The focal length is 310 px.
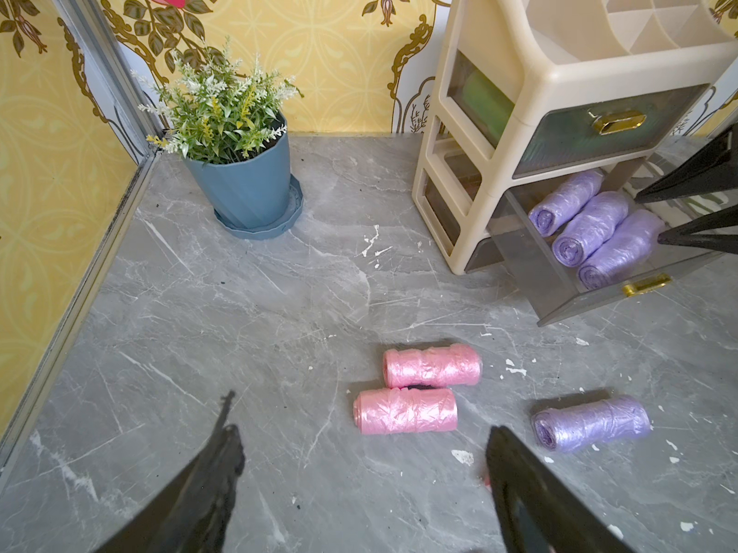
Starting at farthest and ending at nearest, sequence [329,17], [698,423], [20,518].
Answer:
[329,17] → [698,423] → [20,518]

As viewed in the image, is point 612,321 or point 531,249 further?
point 612,321

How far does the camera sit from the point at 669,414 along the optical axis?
35.5 cm

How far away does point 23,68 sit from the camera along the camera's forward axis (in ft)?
1.16

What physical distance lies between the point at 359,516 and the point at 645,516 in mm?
269

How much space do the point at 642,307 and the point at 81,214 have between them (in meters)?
0.79

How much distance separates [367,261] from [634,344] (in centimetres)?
34.9

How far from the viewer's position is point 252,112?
33.5 cm

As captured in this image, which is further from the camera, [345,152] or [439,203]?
[345,152]

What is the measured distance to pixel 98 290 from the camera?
1.263 feet

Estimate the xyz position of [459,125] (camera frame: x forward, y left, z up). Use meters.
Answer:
(0.335, -0.098, 0.155)

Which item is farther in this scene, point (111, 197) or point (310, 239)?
point (111, 197)

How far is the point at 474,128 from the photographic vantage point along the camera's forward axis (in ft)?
1.09

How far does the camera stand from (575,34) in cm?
28.7

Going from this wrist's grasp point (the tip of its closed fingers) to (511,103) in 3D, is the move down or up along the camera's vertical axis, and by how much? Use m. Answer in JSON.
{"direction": "up", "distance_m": 0.191}

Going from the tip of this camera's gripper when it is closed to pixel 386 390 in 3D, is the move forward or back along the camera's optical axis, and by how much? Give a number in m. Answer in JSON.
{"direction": "forward", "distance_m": 0.225}

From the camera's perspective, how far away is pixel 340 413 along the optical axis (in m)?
0.33

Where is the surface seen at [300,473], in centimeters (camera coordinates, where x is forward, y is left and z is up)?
(30.1, 6.6, -17.8)

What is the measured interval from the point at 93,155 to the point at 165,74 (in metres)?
0.17

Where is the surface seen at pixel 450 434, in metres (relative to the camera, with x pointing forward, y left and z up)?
(0.329, -0.084, -0.153)

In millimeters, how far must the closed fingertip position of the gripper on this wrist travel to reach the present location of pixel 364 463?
246

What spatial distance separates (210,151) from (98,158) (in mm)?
285

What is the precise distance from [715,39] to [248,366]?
1.757ft

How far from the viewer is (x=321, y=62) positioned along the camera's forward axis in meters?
0.52

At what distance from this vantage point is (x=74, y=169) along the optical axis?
42.5 centimetres

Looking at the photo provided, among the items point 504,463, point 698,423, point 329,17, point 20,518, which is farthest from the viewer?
point 329,17

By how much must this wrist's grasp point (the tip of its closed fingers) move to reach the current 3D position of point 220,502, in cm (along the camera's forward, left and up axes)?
(-1.3, 3.7, -0.9)
